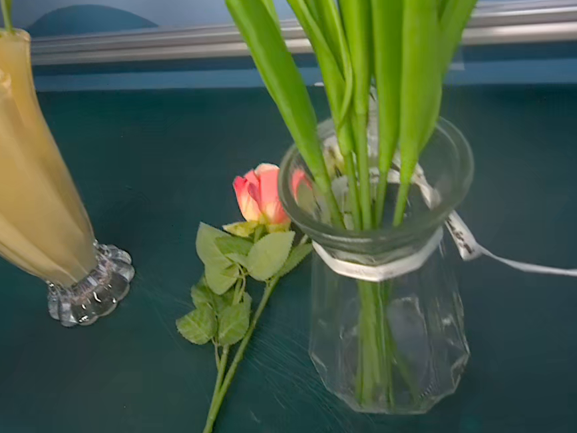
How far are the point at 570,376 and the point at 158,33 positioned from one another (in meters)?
0.61

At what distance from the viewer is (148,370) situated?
382 mm

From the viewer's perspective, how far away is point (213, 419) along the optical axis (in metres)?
0.34

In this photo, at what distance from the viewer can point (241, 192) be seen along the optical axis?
462mm

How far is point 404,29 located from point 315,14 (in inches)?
1.53

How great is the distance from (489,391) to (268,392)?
16.2 cm

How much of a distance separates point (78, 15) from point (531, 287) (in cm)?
70.6

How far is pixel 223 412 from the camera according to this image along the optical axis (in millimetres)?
342

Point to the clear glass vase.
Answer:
(387, 310)

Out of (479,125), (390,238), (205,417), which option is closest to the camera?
(390,238)

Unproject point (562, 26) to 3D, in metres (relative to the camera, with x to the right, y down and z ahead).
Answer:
(0.267, -0.170, 0.469)

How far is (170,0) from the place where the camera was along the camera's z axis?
63.7 centimetres

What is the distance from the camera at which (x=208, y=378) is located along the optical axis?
365 millimetres

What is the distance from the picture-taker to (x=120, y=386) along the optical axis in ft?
1.23

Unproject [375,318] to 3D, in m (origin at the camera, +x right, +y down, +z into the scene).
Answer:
(0.048, 0.054, 0.247)

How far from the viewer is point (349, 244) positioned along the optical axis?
210 millimetres

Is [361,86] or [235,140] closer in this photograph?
[361,86]

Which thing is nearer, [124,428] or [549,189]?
[124,428]
